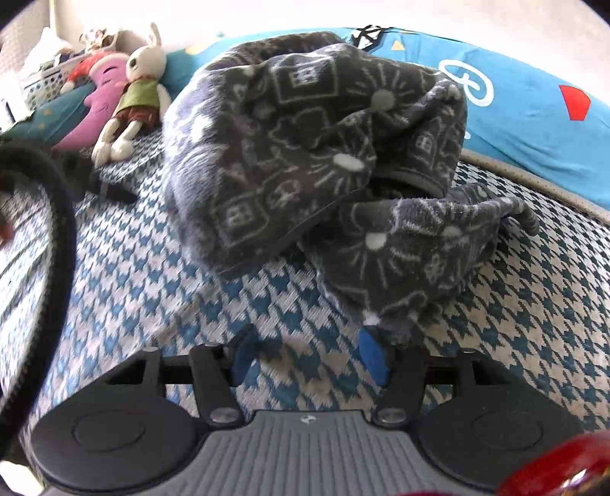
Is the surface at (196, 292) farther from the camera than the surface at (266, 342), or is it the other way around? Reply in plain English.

It's the surface at (196, 292).

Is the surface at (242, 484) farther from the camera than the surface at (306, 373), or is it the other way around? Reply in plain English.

It's the surface at (306, 373).

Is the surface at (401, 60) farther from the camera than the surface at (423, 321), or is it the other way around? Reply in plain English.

It's the surface at (401, 60).

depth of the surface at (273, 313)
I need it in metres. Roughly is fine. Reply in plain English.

Approximately 0.18 meters.

